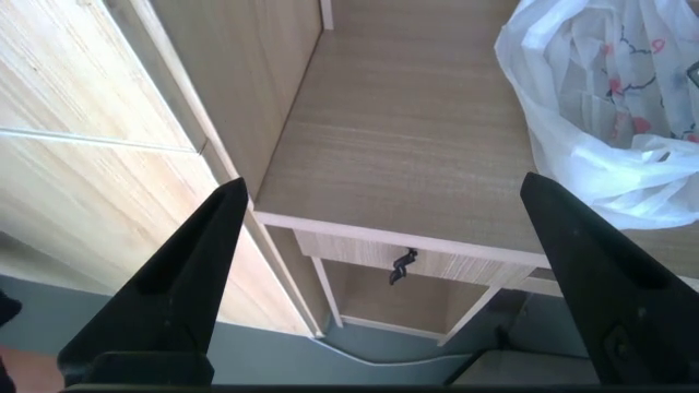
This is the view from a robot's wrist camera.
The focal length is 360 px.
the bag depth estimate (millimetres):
425
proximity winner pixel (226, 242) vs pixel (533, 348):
pixel (226, 242)
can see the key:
No
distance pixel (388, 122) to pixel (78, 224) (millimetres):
417
